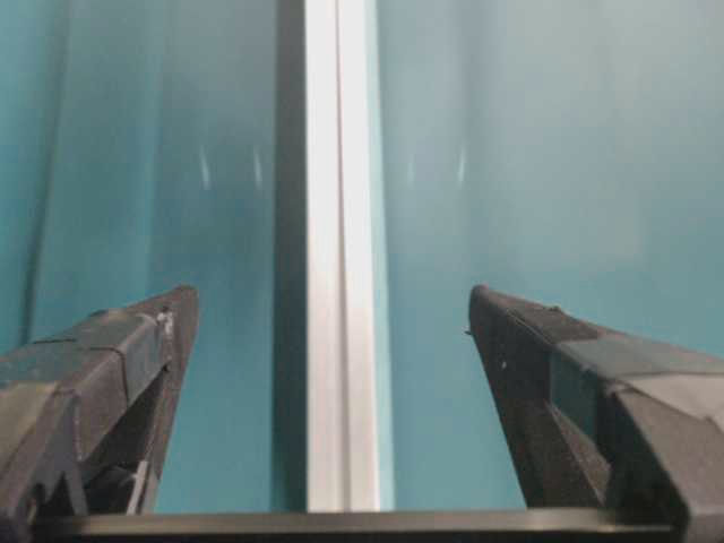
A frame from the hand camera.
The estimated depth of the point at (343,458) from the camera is 32.7 centimetres.
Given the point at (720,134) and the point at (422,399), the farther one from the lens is the point at (720,134).
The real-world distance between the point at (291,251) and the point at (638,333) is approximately 20.2 centimetres.
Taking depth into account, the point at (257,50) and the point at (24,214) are 18.2 centimetres apart.
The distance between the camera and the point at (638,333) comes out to 40.1 centimetres.
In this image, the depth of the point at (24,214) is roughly 43.1 centimetres.
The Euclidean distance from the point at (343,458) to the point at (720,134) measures 32.1 centimetres.
